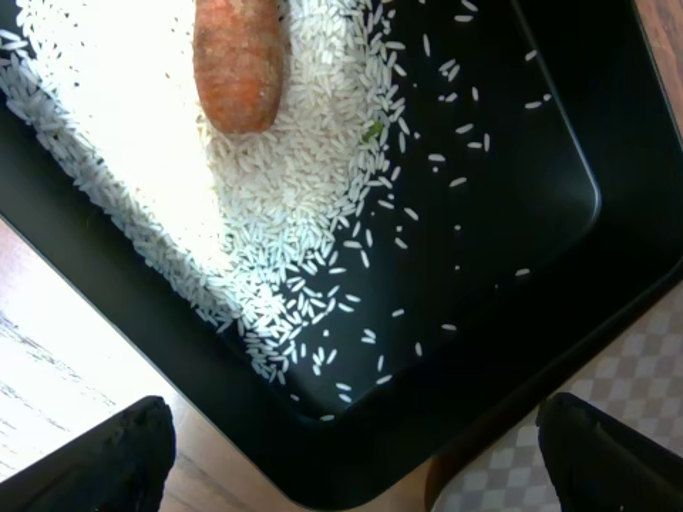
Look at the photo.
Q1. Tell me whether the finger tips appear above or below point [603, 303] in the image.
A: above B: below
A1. B: below

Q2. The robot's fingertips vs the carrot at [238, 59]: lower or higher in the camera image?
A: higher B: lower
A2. B: lower

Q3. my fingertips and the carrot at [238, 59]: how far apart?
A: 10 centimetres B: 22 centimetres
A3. A: 10 centimetres

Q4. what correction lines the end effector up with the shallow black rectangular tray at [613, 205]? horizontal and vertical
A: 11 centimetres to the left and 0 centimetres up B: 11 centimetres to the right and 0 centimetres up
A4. B: 11 centimetres to the right and 0 centimetres up

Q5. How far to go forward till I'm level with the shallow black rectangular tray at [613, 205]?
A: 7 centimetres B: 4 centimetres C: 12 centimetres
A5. C: 12 centimetres

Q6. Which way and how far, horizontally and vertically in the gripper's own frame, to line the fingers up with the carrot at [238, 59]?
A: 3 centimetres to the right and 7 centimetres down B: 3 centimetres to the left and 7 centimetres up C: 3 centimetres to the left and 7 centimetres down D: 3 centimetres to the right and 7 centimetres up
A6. B: 3 centimetres to the left and 7 centimetres up

